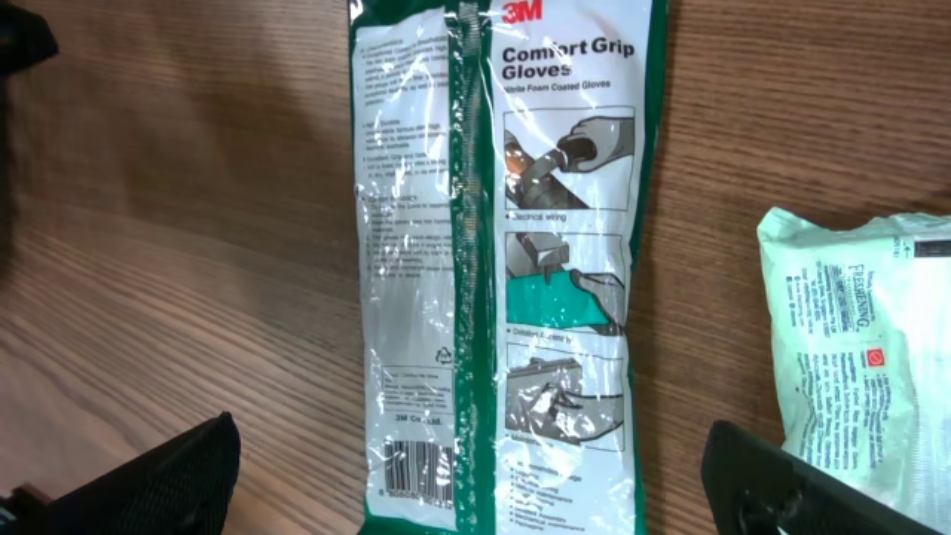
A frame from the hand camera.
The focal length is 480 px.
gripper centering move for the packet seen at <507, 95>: 1.4 cm right / 5.3 cm up
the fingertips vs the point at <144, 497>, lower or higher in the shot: higher
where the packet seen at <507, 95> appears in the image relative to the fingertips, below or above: above
